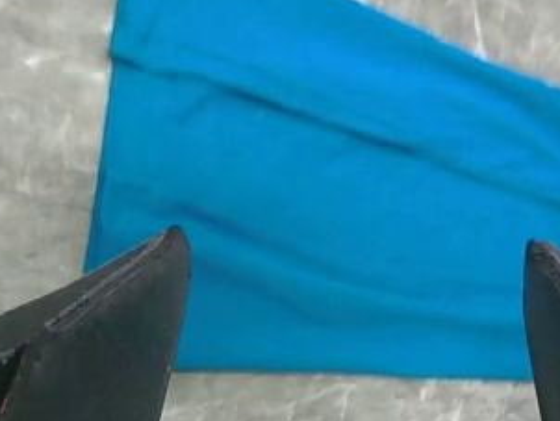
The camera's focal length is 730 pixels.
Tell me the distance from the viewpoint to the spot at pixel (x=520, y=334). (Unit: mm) approx. 475 mm
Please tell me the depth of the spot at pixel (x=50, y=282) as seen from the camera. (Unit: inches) approx. 13.6 in
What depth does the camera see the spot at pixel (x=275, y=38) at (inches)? approx. 16.9 in
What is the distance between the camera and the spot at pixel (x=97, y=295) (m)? approx. 0.112 m
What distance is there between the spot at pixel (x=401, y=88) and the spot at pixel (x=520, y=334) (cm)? approx. 18.3 cm
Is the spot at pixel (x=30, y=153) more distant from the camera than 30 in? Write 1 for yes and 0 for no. 0
